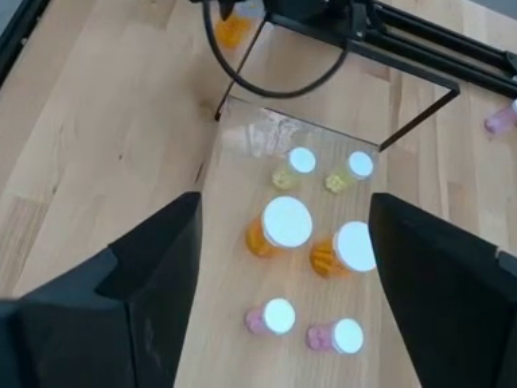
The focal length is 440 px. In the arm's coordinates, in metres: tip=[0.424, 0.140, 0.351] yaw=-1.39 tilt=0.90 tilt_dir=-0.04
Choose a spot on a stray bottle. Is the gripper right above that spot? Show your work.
Stray bottle: pixel (279, 228)
Spot straight below the gripper: (151, 343)
Offset right in the picture ≈ 0.090 m
Offset up in the picture ≈ 0.084 m
Picture right, in the arm's axes = (cos(yaw), sin(yaw)) = (cos(-1.39), sin(-1.39)) = (0.180, -0.984)
Picture up, in the arm's axes = (-sin(yaw), cos(yaw)) = (0.984, 0.180)
Move = offset right × picture right + offset up × picture up = 0.090 × (0.180, -0.984) + 0.084 × (0.984, 0.180) = (0.099, -0.073) m
New position = tip + move = (0.424, 0.140) + (0.099, -0.073) = (0.523, 0.067) m
Distance to move = √(0.099² + (-0.073)²) = 0.123 m
Lined up (within 0.02 m)? 0.123 ≥ 0.02, so no
